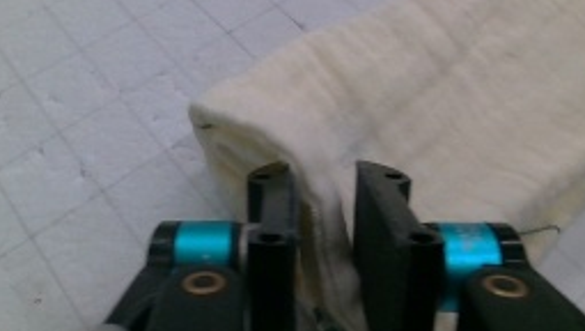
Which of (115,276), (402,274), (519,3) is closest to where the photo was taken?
(402,274)

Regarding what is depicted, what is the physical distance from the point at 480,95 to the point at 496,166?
27mm

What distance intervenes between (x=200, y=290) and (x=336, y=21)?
0.117 metres

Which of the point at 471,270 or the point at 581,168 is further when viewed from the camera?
the point at 581,168

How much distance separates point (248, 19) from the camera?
16.1 cm

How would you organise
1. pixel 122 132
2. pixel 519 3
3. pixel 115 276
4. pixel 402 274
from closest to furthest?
pixel 402 274 < pixel 115 276 < pixel 122 132 < pixel 519 3

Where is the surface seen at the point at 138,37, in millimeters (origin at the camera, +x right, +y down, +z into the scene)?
(-48, -40, 155)

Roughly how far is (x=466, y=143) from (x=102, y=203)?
0.094 m

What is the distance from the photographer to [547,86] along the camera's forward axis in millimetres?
142

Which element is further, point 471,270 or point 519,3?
point 519,3

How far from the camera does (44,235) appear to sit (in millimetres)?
120

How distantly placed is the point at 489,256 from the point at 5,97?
0.135 meters

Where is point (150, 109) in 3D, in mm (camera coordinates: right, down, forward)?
(-41, -16, 141)

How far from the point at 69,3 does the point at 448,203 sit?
134 mm

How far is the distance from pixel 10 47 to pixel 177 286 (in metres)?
0.123

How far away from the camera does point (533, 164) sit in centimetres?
12.0

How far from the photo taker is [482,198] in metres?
0.114

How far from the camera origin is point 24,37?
0.504ft

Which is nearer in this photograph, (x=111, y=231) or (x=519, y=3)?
(x=111, y=231)

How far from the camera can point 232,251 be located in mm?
79

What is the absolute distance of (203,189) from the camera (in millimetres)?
123

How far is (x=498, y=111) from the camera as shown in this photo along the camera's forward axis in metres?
0.135

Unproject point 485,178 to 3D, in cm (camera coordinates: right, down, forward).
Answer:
(4.5, 0.3, 11.8)
